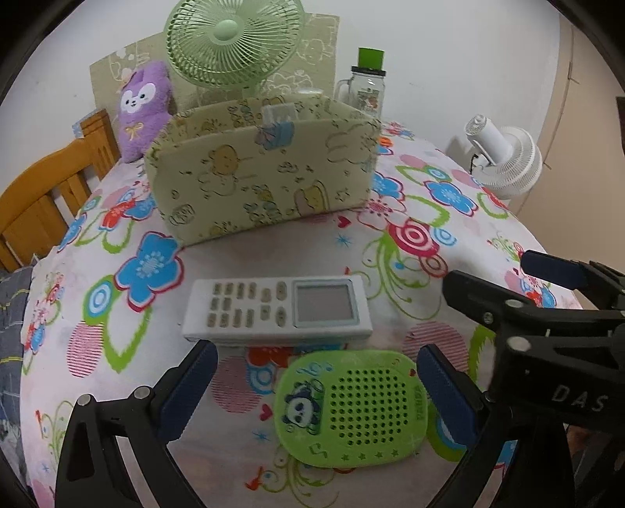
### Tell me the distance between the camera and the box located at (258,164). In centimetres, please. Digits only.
16.7

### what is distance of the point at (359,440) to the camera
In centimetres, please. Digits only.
11.0

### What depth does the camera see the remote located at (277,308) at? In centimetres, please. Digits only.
14.9

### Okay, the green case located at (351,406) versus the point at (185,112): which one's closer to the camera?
green case located at (351,406)

